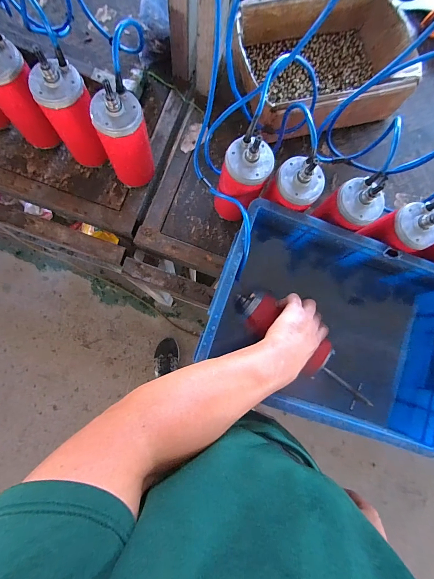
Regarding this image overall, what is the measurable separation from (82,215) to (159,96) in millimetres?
303

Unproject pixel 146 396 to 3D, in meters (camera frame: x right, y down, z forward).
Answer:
(-0.066, 0.101, 0.276)

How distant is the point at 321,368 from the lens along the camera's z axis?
506mm

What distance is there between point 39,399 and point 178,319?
2.238 feet

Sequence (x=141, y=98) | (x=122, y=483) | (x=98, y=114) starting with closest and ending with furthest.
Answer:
(x=122, y=483) → (x=98, y=114) → (x=141, y=98)

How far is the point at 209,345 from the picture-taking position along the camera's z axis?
42.8cm

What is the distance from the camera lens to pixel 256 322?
552 millimetres

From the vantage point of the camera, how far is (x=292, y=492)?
0.28m

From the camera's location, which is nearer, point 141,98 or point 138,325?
point 141,98

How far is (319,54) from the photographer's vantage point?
2.145 ft

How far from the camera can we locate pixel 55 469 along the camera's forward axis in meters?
0.21

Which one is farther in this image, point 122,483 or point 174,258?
point 174,258

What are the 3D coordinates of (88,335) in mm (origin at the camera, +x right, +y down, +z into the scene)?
(-572, 207, 1305)

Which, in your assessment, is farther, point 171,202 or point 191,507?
point 171,202

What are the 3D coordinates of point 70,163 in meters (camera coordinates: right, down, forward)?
(-0.294, -0.252, 0.586)

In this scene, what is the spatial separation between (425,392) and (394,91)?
0.57 metres

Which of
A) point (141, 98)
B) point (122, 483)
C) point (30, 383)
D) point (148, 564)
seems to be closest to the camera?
point (148, 564)

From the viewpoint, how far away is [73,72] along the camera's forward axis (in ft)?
1.41

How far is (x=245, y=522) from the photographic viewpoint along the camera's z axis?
0.23 meters

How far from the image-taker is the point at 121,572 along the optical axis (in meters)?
0.17

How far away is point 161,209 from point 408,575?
1.966 ft

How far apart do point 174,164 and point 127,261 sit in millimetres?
223

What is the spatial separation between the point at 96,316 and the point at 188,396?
115.1 cm
